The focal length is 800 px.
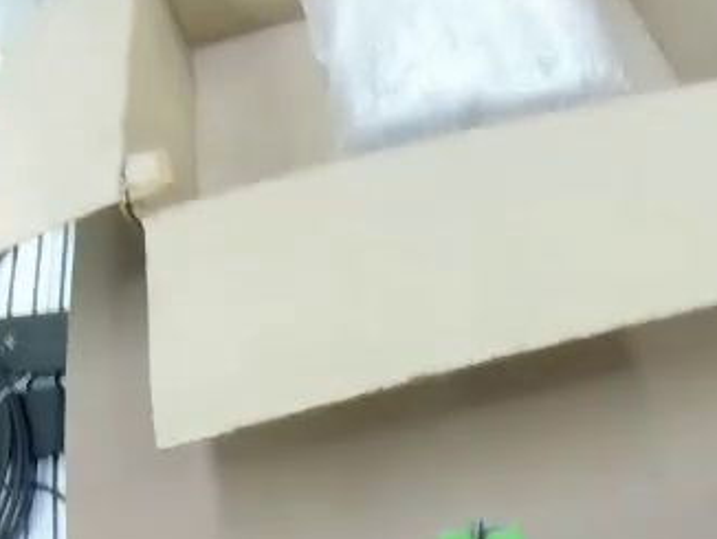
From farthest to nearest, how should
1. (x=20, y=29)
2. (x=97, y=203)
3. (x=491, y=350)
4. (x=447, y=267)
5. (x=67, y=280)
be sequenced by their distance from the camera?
(x=67, y=280), (x=20, y=29), (x=97, y=203), (x=447, y=267), (x=491, y=350)

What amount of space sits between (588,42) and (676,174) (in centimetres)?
14.8

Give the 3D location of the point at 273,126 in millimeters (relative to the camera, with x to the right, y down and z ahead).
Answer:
(-61, -102, 551)

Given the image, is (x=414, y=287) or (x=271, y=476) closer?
(x=414, y=287)

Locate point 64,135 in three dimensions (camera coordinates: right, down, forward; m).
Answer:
(-0.174, -0.082, 0.440)

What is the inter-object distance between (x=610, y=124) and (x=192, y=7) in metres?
0.354

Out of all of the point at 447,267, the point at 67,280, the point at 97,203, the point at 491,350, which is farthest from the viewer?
the point at 67,280

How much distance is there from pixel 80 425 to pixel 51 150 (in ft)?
0.542

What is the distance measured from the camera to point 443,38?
1.530 feet

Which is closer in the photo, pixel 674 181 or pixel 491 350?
pixel 491 350

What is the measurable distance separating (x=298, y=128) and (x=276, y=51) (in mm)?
89

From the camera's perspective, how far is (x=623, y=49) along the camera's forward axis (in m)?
0.533

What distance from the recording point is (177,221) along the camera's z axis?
0.391m

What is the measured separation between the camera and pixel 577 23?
0.465 meters

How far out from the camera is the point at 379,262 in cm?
35.1

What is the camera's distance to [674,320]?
42.1cm

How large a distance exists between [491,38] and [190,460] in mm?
306

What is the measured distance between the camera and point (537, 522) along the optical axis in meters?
0.374

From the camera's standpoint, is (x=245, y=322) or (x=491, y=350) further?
(x=245, y=322)

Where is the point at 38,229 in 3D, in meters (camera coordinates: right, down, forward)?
(-0.174, -0.024, 0.404)

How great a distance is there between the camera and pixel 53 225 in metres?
0.402

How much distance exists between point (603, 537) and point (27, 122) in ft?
1.358

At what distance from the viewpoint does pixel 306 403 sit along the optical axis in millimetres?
319
